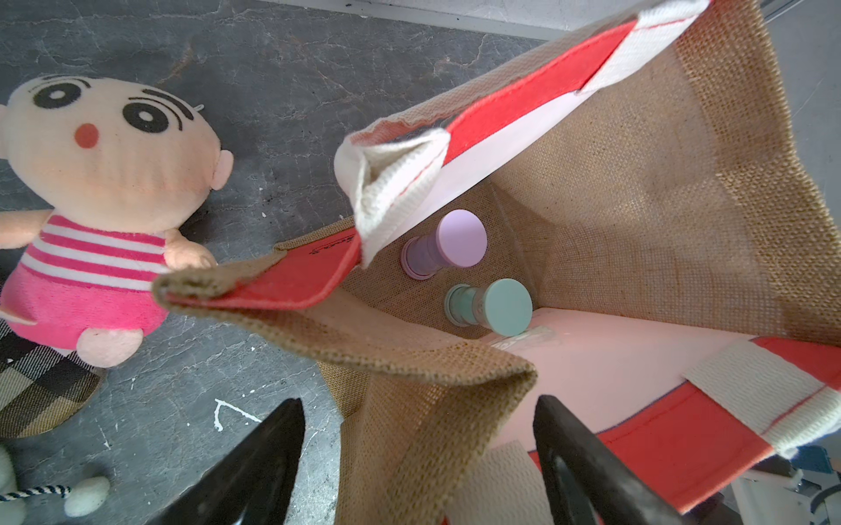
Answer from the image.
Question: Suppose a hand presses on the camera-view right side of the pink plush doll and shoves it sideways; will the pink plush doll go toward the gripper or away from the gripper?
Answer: Away from the gripper.

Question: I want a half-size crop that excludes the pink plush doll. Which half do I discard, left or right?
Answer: Left.

